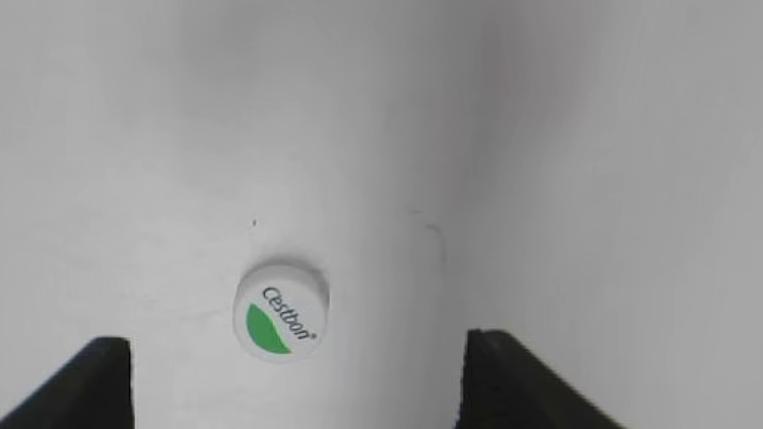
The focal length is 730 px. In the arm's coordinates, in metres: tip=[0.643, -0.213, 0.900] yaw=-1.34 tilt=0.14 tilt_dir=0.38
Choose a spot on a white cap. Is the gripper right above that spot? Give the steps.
White cap: pixel (281, 311)
Going straight down, the gripper lands at: (302, 209)
Gap right in the image ≈ -0.006 m
Gap up in the image ≈ -0.029 m
Image right, in the arm's axes = (cos(yaw), sin(yaw)) = (cos(-1.34), sin(-1.34)) = (0.229, -0.973)
Image up, in the arm's axes = (-sin(yaw), cos(yaw)) = (0.973, 0.229)
Move = gap right × image right + gap up × image up = -0.006 × (0.229, -0.973) + (-0.029) × (0.973, 0.229) = (-0.030, -0.001) m
New position = tip + move = (0.643, -0.213) + (-0.030, -0.001) = (0.613, -0.214) m
Length of the move = √((-0.030)² + (-0.001)²) = 0.030 m
Lined up (within 0.02 m)? 0.030 ≥ 0.02, so no
